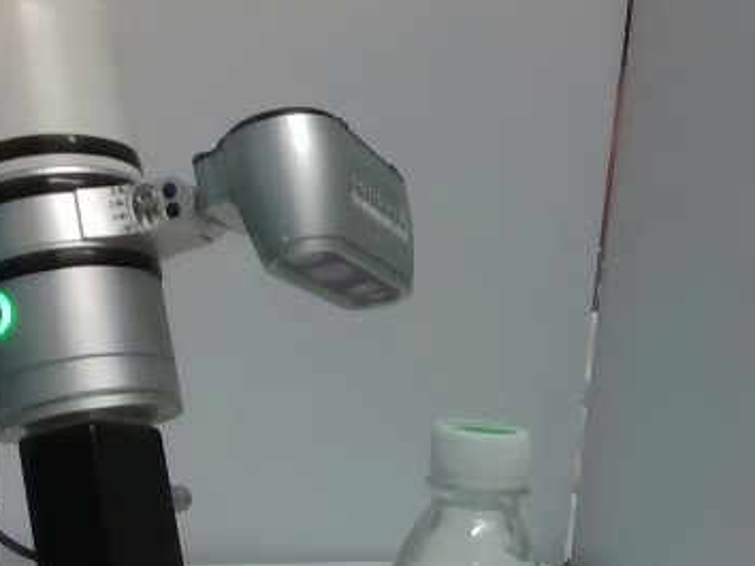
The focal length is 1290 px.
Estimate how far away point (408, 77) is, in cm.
84.6
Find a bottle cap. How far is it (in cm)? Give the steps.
Location: (476, 456)
Edges: (431, 452), (529, 456)
Size in the image = sqrt((529 - 431)^2 + (456 - 452)^2) = 98 px
True size: about 3.1 cm
Distance from the camera = focal length * true size / size in the image = 1290 * 3.1 / 98 = 40.8 cm
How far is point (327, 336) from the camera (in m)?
0.862
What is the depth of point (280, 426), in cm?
86.4
